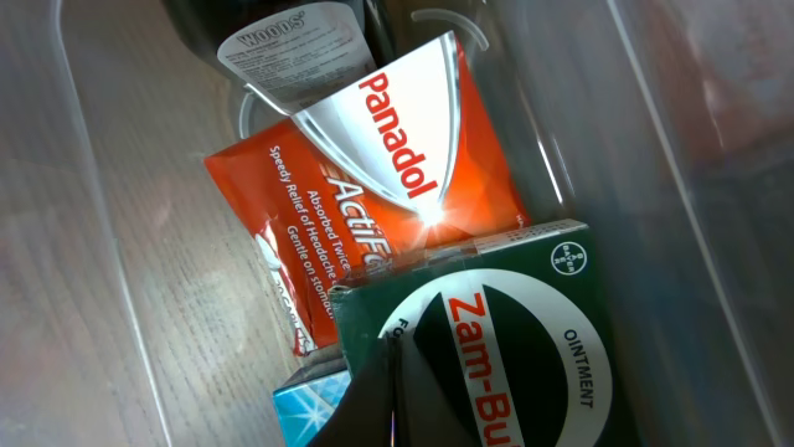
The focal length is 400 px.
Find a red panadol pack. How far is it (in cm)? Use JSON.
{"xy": [367, 181], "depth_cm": 11.2}
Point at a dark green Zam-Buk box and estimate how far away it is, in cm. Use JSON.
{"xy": [494, 299], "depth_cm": 8.7}
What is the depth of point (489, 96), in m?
0.15
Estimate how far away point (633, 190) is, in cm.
14.4
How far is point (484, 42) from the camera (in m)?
0.15
